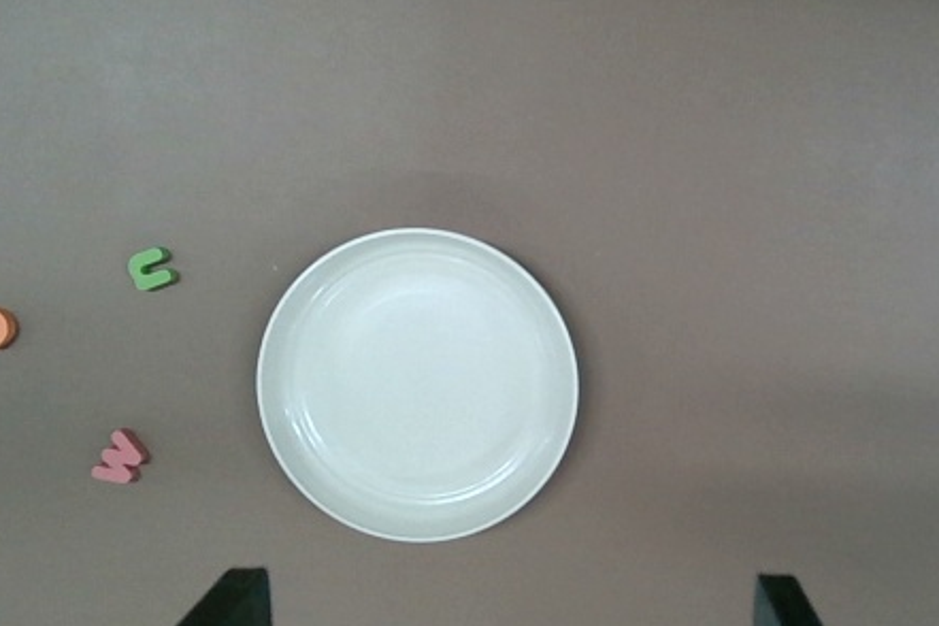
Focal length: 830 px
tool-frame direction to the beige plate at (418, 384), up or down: down
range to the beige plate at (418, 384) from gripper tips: 0.377 metres
